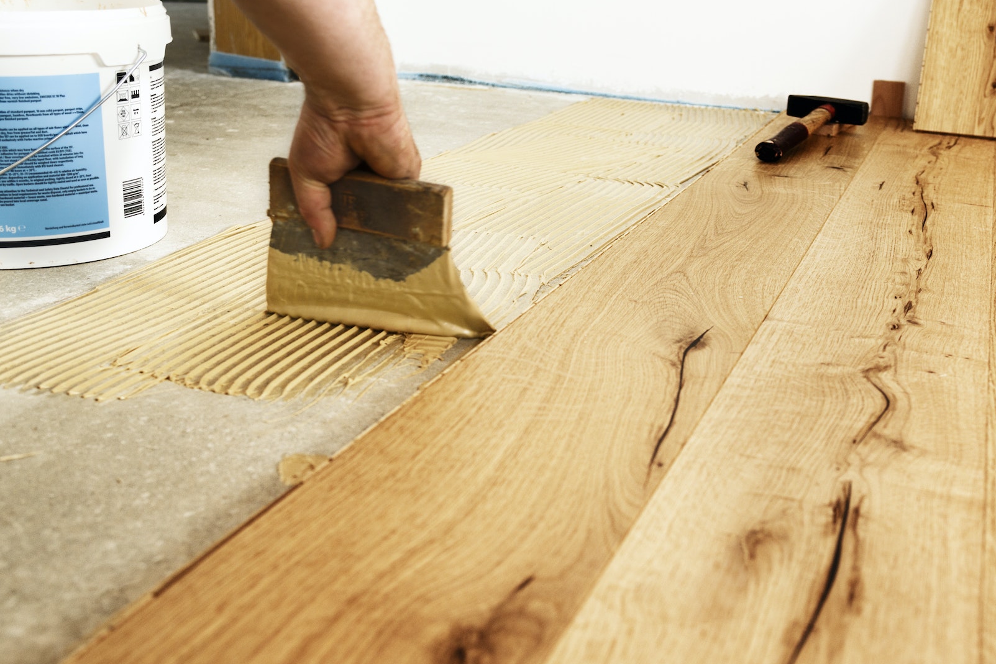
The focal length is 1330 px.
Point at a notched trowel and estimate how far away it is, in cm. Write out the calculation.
Location: (369, 257)
Edges: (272, 227), (491, 327)
Span in the image = sqrt((491 - 272)^2 + (327 - 227)^2) = 241 px
True span: about 20.7 cm
Depth = focal length * true span / span in the image = 1330 * 20.7 / 241 = 114.2 cm
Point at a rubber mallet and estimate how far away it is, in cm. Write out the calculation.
Location: (810, 123)
Edges: (755, 150), (866, 103)
Span in the image = sqrt((866 - 755)^2 + (150 - 103)^2) = 121 px
True span: about 17.9 cm
Depth = focal length * true span / span in the image = 1330 * 17.9 / 121 = 196.8 cm
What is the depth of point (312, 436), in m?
1.02
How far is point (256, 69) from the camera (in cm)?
230.3
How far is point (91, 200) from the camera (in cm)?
127.8
